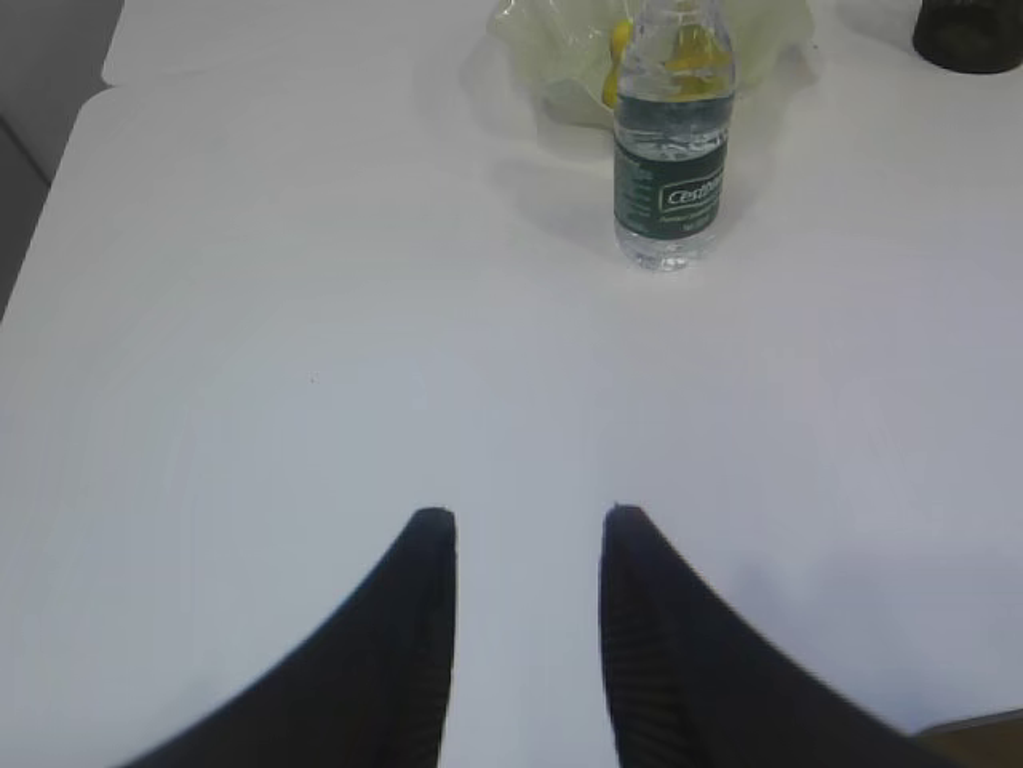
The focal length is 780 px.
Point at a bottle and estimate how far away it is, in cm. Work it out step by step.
Position in the image: (676, 80)
Edge pixels: (616, 135), (726, 135)
Span in pixels = 726 - 616 = 110 px
Actual span: about 5.0 cm
Depth = focal length * actual span / span in pixels = 780 * 5.0 / 110 = 35.5 cm
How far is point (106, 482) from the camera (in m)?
0.387
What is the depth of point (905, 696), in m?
0.286
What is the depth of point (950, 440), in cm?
34.8
